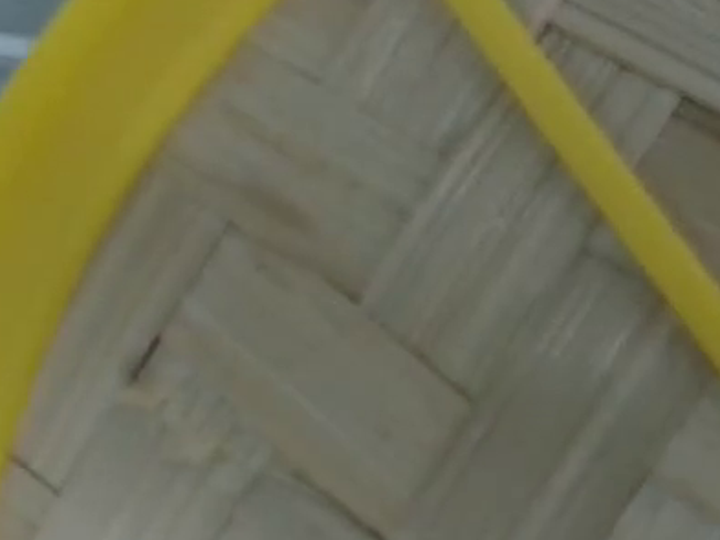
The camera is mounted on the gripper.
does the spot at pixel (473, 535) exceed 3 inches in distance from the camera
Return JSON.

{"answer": true}

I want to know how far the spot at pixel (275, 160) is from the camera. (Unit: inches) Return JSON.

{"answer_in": 5.7}

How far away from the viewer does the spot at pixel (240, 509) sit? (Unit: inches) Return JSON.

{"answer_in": 5.4}

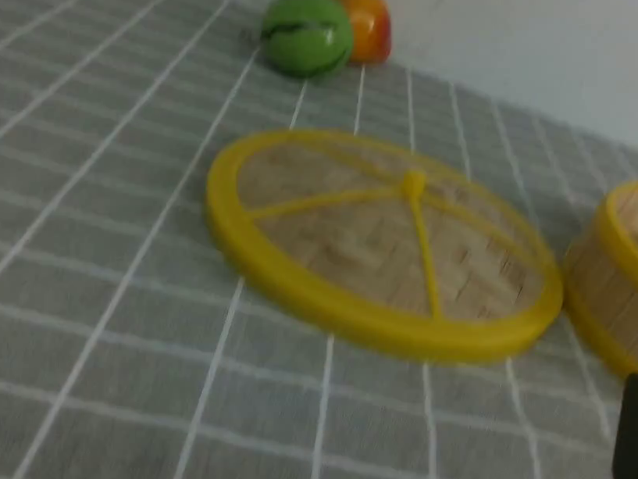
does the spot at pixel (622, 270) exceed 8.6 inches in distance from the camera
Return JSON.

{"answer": true}

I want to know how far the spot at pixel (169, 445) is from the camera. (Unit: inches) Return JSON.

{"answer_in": 9.8}

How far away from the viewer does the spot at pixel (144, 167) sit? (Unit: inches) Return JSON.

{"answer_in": 15.6}

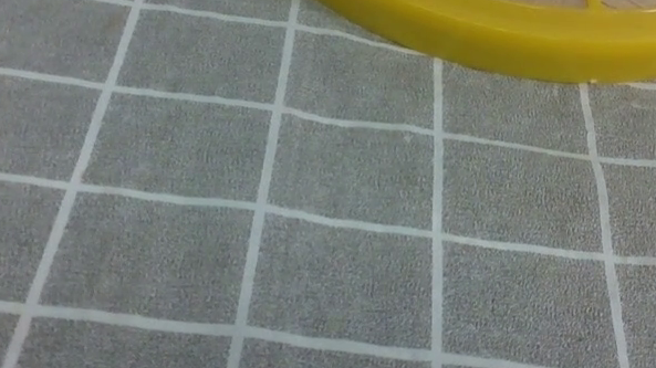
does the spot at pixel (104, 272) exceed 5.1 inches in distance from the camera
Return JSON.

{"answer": true}

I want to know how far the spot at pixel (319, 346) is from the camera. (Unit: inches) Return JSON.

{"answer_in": 8.9}

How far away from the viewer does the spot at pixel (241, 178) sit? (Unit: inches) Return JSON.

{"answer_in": 10.2}

